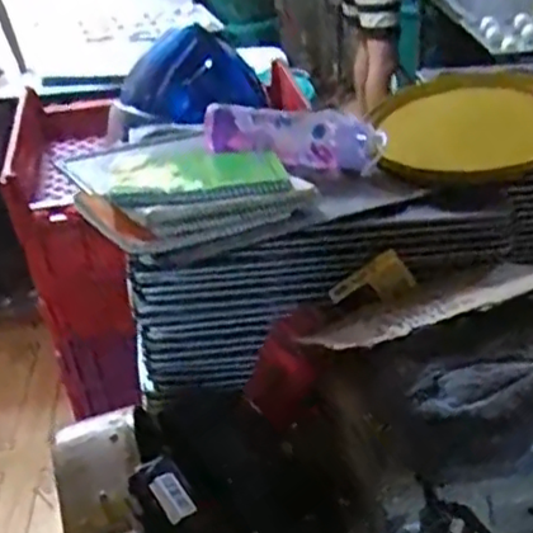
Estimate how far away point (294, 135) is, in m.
0.951
